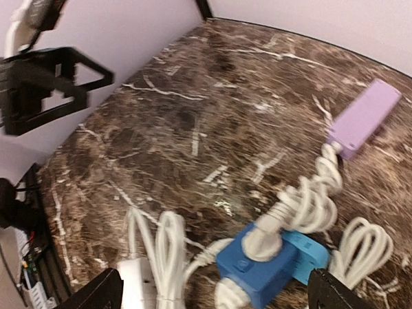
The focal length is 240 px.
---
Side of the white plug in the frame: left.
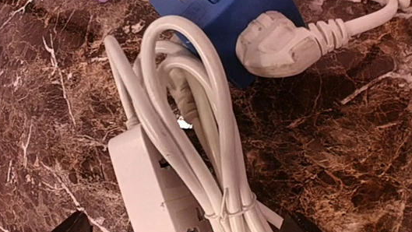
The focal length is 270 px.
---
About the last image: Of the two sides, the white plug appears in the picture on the right.
